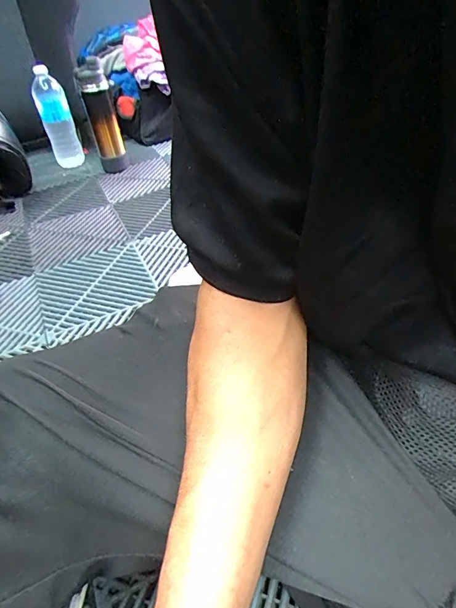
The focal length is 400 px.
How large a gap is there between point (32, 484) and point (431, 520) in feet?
0.952

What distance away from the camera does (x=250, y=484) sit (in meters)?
0.238

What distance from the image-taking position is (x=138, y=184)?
101.5 cm

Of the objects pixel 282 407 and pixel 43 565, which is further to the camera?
pixel 43 565

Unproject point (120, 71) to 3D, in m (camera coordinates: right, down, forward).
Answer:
(-0.309, -0.668, 1.142)

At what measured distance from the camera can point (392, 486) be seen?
0.277 metres

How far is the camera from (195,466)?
24.6 cm

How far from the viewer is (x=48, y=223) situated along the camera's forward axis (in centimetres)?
89.9

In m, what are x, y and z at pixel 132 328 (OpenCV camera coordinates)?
(-0.090, 0.024, 0.375)

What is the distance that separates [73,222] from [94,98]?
33.3 centimetres

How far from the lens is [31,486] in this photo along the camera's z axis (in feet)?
1.012

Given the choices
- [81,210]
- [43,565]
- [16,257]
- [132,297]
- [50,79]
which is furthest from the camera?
[50,79]

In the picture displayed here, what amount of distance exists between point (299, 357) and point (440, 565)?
0.153 meters

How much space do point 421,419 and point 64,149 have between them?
111.8cm

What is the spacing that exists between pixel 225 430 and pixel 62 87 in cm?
111.3

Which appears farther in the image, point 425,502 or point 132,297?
point 132,297

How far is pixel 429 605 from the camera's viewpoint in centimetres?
23.9

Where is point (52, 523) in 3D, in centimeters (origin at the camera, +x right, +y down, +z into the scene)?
(-13.4, 16.8, 30.4)

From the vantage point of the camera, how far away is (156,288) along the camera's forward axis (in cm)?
71.7

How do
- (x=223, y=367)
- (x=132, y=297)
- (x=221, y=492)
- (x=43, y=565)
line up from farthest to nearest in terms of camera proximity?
1. (x=132, y=297)
2. (x=43, y=565)
3. (x=223, y=367)
4. (x=221, y=492)

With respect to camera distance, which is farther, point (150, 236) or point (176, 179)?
point (150, 236)

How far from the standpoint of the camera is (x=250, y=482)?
23.8 centimetres

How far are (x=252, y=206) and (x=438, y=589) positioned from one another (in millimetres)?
258
